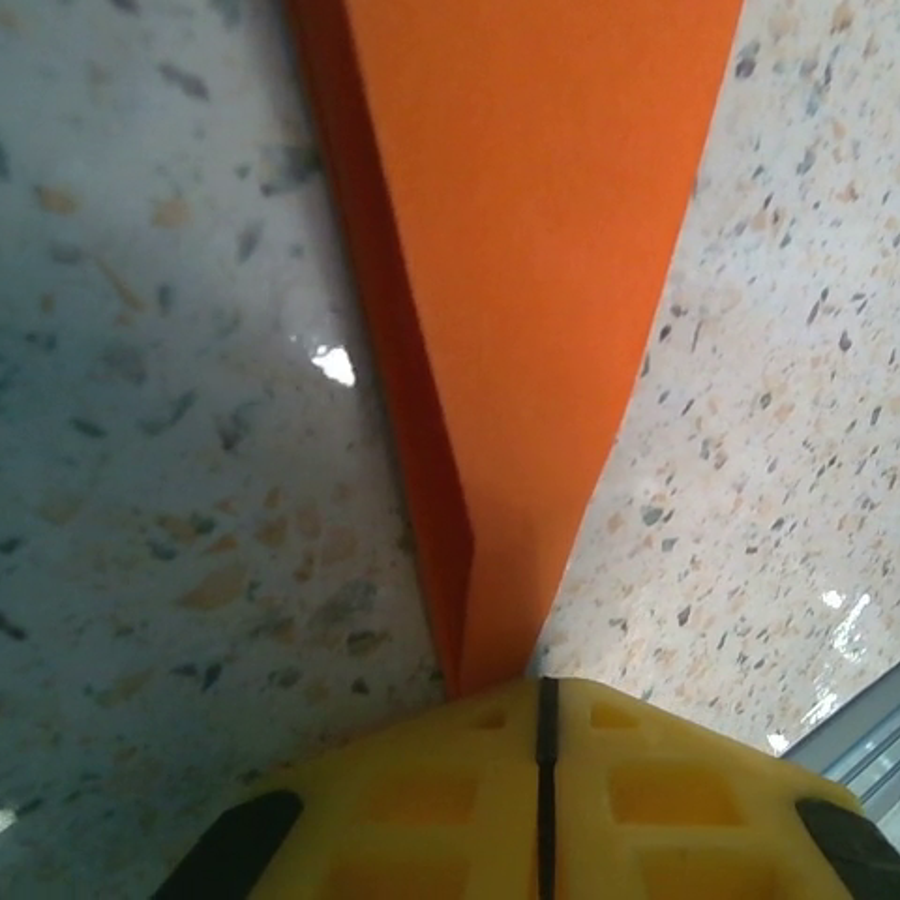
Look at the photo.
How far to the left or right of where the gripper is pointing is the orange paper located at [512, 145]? Left by 0.3 centimetres
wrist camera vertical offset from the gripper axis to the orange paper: Up by 6.8 centimetres
